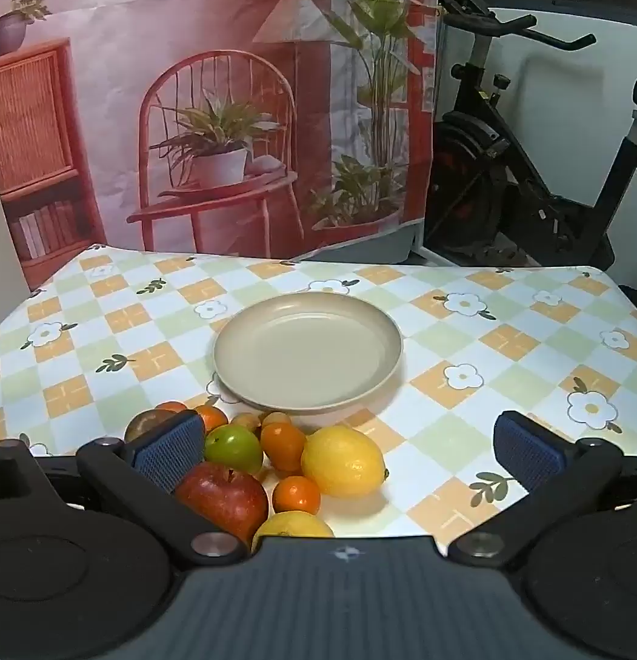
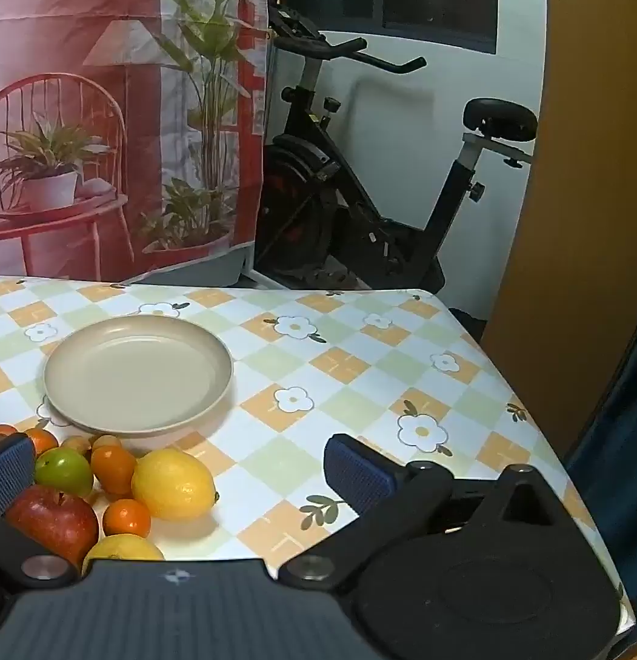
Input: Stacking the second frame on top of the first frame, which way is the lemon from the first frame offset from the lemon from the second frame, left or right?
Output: right
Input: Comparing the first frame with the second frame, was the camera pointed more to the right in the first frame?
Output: no
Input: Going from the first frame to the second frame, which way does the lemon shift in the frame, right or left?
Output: left
